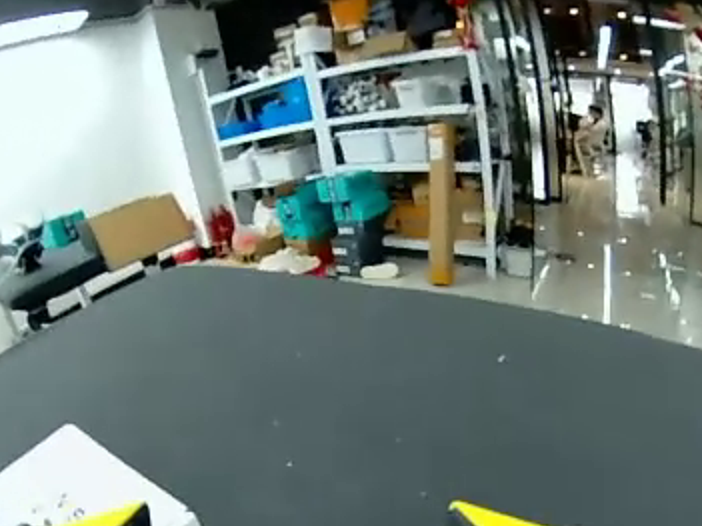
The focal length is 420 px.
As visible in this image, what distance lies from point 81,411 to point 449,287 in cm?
229.8

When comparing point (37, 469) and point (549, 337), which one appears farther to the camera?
point (549, 337)

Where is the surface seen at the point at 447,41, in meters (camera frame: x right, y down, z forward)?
(0.597, -1.347, 2.222)

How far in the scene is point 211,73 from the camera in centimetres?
356.5

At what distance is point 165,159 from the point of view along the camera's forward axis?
3528 millimetres

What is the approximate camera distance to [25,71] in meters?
2.335

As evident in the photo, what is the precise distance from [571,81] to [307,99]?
4392 millimetres

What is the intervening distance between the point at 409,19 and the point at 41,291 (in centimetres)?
244.4

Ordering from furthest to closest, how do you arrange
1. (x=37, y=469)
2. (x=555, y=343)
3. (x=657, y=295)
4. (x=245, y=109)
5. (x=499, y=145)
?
(x=245, y=109) > (x=499, y=145) > (x=657, y=295) > (x=555, y=343) > (x=37, y=469)

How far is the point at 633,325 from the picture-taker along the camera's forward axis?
1872 millimetres

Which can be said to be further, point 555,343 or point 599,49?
point 599,49

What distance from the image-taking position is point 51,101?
2.564 meters

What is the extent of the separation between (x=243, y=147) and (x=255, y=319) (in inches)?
132.21

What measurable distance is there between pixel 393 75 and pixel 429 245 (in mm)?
1216

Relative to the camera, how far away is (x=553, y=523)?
0.227 m

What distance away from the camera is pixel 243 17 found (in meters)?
3.616

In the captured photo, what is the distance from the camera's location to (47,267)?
138.1 centimetres

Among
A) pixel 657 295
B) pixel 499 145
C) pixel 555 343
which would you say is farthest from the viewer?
pixel 499 145

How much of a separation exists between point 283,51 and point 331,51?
55.1 cm

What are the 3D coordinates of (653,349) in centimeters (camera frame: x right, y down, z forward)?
(37.1, 7.9, 40.6)

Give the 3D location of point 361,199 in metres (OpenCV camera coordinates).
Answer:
(0.071, -0.421, 2.738)

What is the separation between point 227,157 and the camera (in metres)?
3.631

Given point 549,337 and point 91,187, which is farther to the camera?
point 91,187
